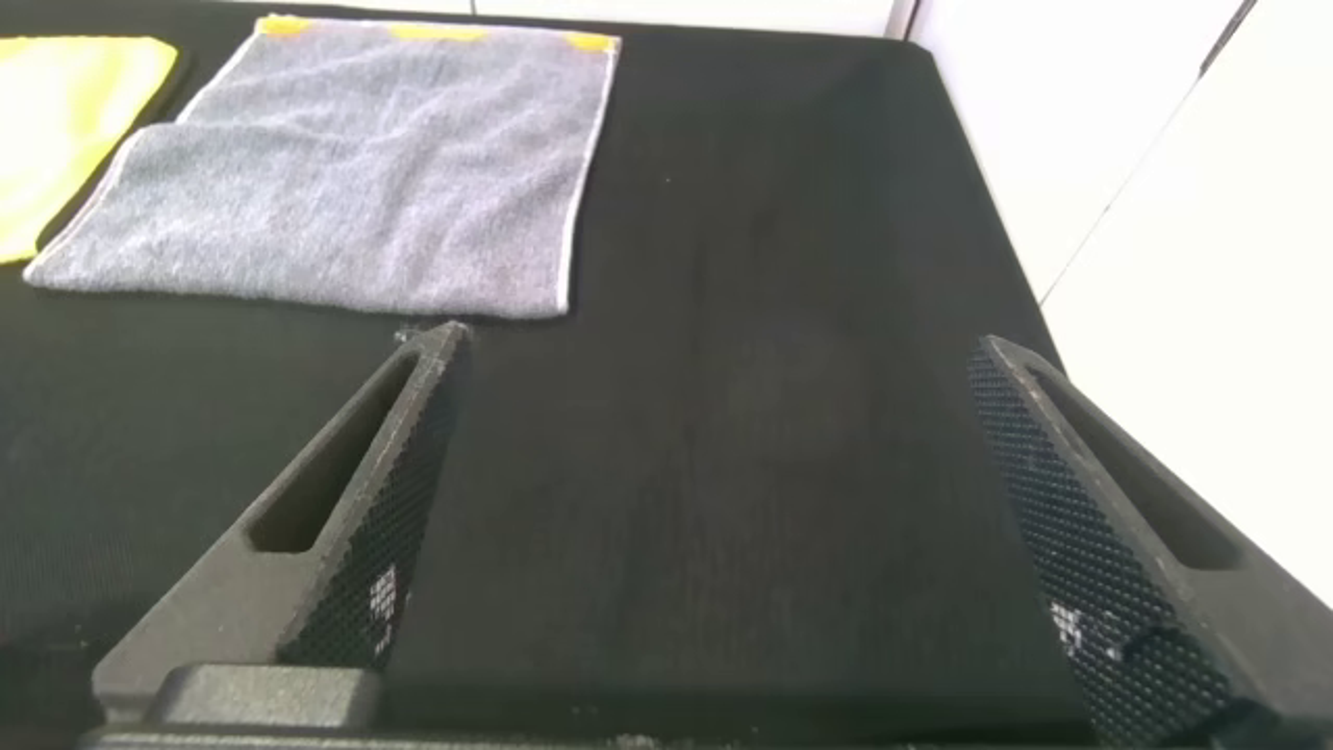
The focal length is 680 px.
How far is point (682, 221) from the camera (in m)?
0.467
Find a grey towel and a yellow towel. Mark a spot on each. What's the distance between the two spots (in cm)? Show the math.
Grey towel: at (359, 180), depth ≈ 46.8 cm
Yellow towel: at (80, 82), depth ≈ 53.3 cm
Gap across the image ≈ 27.1 cm
Depth gap = 53.3 − 46.8 = 6.5 cm
Distance = √(gap across the image² + depth gap²) = √(27.1² + 6.5²) = 27.9 cm
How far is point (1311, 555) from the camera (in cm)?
25.9
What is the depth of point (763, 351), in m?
0.397
